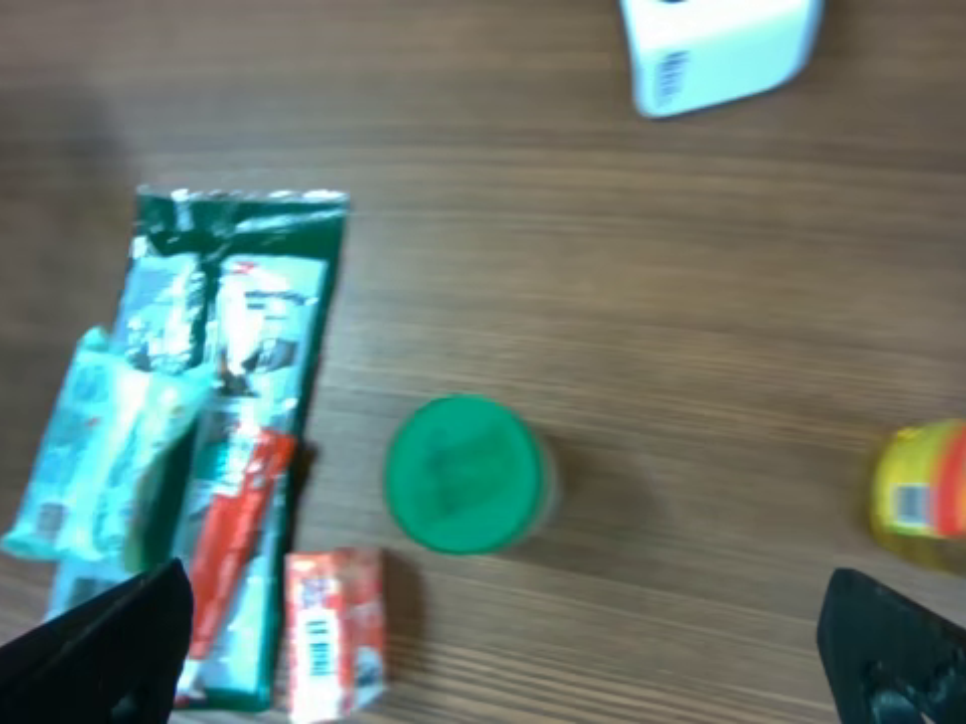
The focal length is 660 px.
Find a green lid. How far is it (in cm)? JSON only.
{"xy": [463, 459], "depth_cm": 26.4}
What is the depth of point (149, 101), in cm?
44.2
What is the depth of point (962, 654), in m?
0.07
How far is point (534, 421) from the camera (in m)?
0.35
